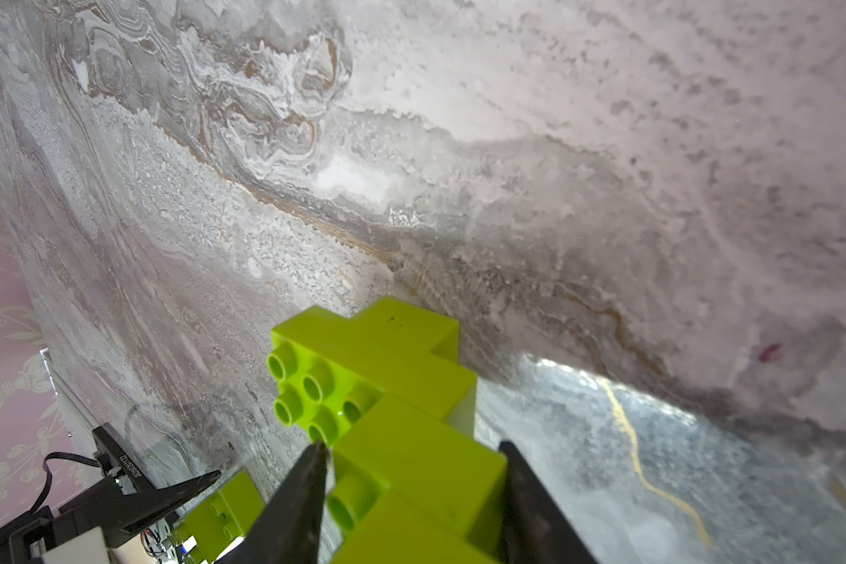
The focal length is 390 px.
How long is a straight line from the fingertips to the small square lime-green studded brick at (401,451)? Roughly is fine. Measured at the fingertips, my distance to the small square lime-green studded brick at (401,451) is 2 cm.
